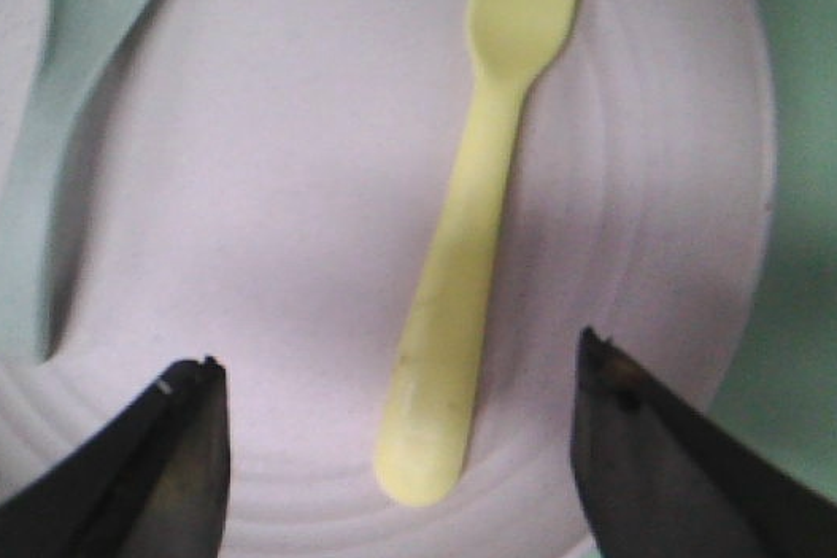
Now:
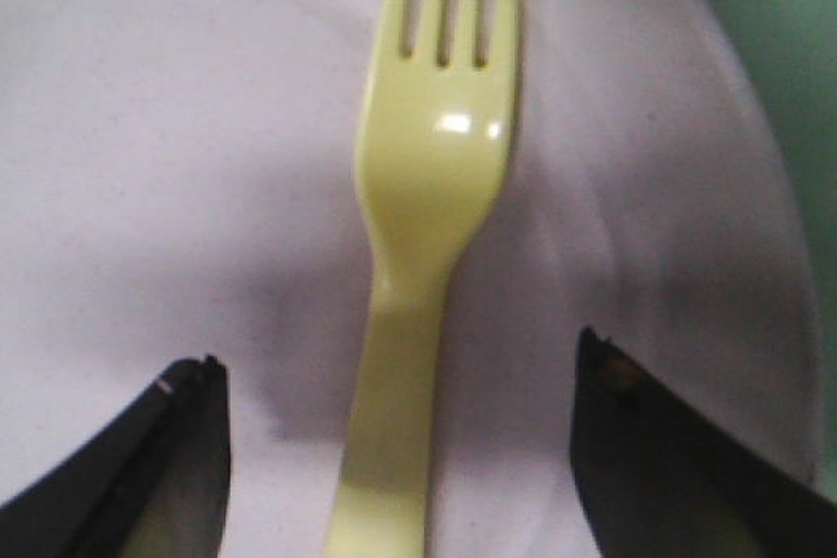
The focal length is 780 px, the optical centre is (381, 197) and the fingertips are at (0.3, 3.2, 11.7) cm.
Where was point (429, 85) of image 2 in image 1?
out of view
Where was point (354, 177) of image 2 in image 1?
[465, 26]
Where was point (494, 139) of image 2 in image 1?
[563, 2]
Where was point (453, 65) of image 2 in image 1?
out of view
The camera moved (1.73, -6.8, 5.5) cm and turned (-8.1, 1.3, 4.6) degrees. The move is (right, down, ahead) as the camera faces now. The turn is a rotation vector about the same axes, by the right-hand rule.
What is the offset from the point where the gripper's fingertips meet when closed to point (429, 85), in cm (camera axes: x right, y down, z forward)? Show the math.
In image 1: out of view, so can't triangulate
Depth by eye: about 13.1 cm
Right of the camera = (x - centre x) * depth / focal length = (429 - 381) * 13.1 / 780 = 0.8 cm
Down from the camera = (y - centre y) * depth / focal length = (85 - 197) * 13.1 / 780 = -1.9 cm
From the fingertips = (right, down, depth) - fingertips = (0.8, -1.9, 13.1) - (0.3, 3.2, 11.7) = (0.5, -5.1, 1.4) cm
Is that point where the fingertips would close? no
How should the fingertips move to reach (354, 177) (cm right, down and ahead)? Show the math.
In image 1: (465, 26)
Lens distortion: small
With the camera's turn undone = (465, 26) rotated by (8.1, -1.3, -4.6) degrees = (431, -99)
Shift in y = -99 - 177 = -276 px
Pixels from centre = -99 - 197 = -296 px
Depth = (focal length * move down - pixels from centre * move ahead) / shift = (780 * (-6.8) - (-296) * 5.5) / (-276) = (-5304 - (-1628)) / (-276) = -3676 / (-276) = 13.3 cm
Right of the camera = (x - centre x) * depth / focal length = (354 - 381) * 13.3 / 780 = -0.5 cm
Down from the camera = (y - centre y) * depth / focal length = (177 - 197) * 13.3 / 780 = -0.3 cm
From the fingertips = (right, down, depth) - fingertips = (-0.5, -0.3, 13.3) - (0.3, 3.2, 11.7) = (-0.8, -3.5, 1.6) cm
Is that point where the fingertips would close? no
